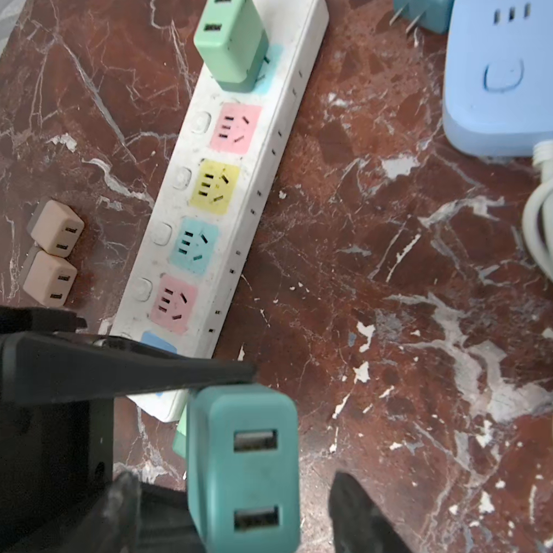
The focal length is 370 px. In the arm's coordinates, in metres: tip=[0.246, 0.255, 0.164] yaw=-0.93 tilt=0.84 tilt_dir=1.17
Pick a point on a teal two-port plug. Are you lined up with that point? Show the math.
Teal two-port plug: at (243, 476)
Where the gripper would land if lowered vertically: (229, 486)
Gap right in the picture ~ 0.003 m
Gap up in the picture ~ 0.001 m
Picture right, in the arm's axes = (cos(yaw), sin(yaw)) = (cos(-0.93), sin(-0.93)) = (0.598, -0.802)
Picture up, in the arm's axes = (-sin(yaw), cos(yaw)) = (0.802, 0.598)
Move = gap right * picture right + gap up * picture up = 0.003 * (0.598, -0.802) + 0.001 * (0.802, 0.598) = (0.003, -0.002) m
Target = tip + move = (0.246, 0.255) + (0.003, -0.002) = (0.249, 0.253) m
Distance to move = sqrt(0.003**2 + (-0.002)**2) = 0.004 m
Lined up (within 0.02 m)? 0.004 < 0.02, so yes
